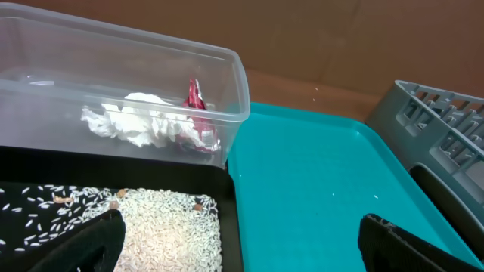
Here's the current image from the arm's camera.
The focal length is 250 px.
Input: How much further along its pointing direction must the tool tip go to reach the level of the black tray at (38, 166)? Tell me briefly.
Output: Something like 12.7 centimeters.
Input: How far is the black tray laterally from where the fingertips are? Tell me briefly.
Output: Estimate: 19.7 centimeters to the left.
